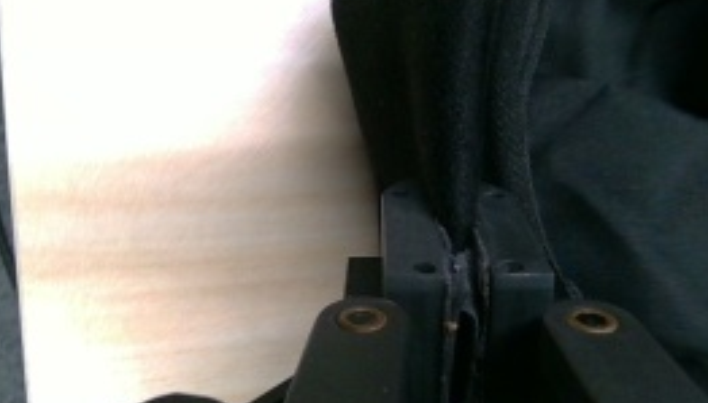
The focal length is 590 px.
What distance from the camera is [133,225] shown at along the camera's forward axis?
0.136 metres

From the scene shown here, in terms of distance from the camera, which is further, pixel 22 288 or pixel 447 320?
pixel 22 288

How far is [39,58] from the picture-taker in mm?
134

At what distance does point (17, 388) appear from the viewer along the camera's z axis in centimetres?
75.5

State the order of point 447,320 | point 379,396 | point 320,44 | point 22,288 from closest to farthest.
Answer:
point 379,396 → point 447,320 → point 22,288 → point 320,44

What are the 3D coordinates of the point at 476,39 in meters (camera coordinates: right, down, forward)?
(0.020, -0.027, 0.095)

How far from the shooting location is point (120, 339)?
0.134 meters

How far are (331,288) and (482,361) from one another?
0.224 feet

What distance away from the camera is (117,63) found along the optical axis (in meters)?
0.138

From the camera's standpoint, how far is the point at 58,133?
134 mm

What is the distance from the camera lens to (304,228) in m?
0.146

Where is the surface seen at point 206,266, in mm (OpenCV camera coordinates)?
(-34, 15, 140)

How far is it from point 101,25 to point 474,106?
9.1cm

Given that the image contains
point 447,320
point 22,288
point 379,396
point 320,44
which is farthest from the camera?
point 320,44

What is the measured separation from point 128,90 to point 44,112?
0.059 ft

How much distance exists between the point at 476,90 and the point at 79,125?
90mm

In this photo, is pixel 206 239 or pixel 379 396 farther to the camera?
pixel 206 239

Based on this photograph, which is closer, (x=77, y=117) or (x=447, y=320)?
(x=447, y=320)

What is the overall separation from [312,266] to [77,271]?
0.171 feet

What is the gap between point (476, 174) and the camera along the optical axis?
0.097 m

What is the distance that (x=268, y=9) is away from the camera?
0.148m

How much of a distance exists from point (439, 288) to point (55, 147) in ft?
0.318

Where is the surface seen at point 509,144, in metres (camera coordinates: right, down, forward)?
(0.028, -0.010, 0.105)
